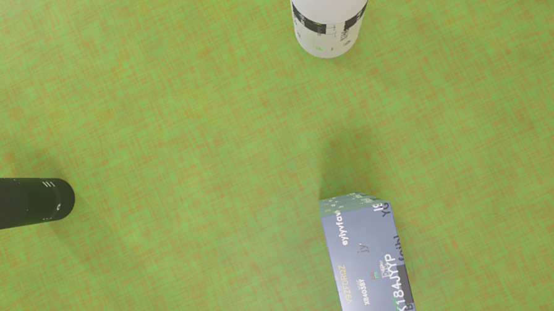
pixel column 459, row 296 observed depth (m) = 0.659
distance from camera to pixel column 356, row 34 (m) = 0.640
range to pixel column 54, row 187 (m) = 0.659
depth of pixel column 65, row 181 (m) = 0.704
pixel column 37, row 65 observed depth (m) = 0.719
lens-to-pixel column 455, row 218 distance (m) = 0.664
